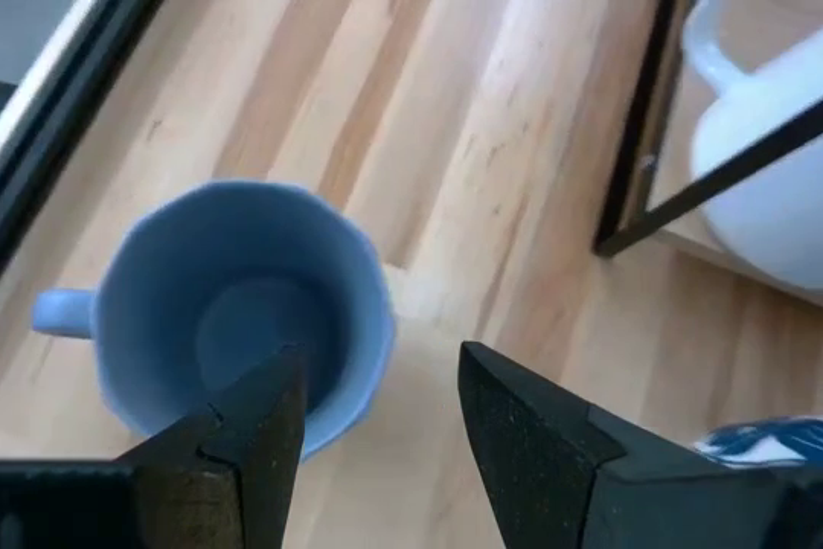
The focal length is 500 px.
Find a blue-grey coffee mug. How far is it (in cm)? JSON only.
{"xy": [244, 276], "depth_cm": 19.8}
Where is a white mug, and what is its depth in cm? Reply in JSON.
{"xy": [765, 215], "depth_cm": 20.0}
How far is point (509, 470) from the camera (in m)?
0.082
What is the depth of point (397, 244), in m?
0.254
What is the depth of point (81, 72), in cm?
24.3
